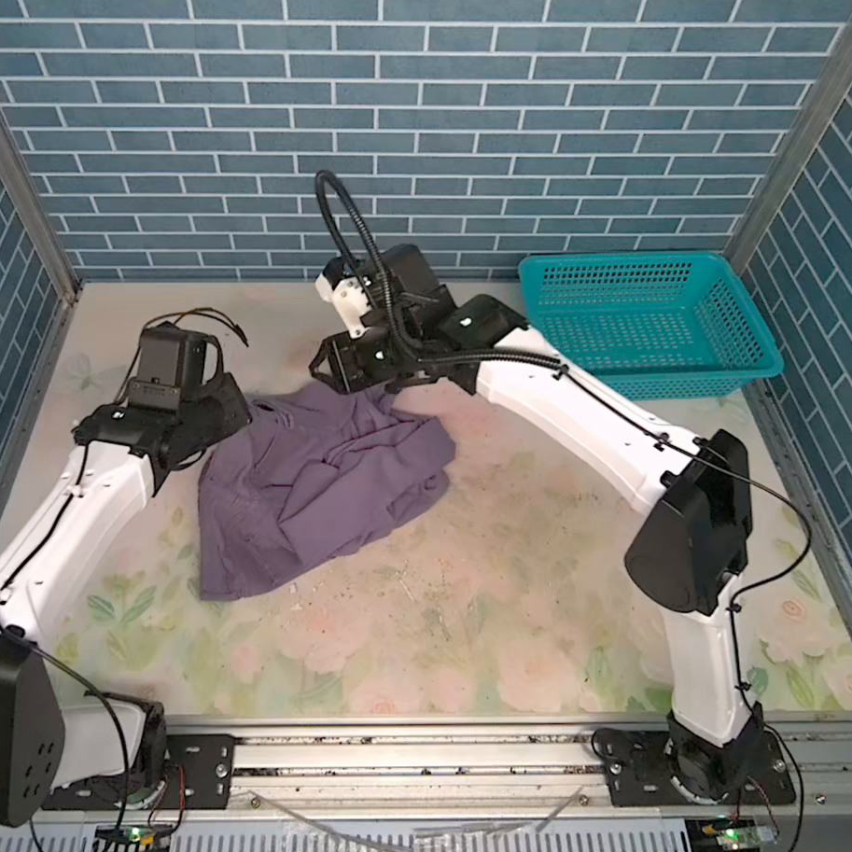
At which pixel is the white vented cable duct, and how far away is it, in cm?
(60, 851), 71.1 cm
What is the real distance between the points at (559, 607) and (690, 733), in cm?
22.9
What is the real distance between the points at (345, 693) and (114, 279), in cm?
83.7
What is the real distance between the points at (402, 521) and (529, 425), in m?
0.376
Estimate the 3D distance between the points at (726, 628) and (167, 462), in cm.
49.7
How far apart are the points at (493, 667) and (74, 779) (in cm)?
47.6
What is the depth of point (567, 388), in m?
0.568
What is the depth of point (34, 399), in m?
1.136
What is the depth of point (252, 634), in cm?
85.2
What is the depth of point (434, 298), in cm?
65.3
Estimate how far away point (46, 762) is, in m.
0.445
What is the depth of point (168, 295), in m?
1.224
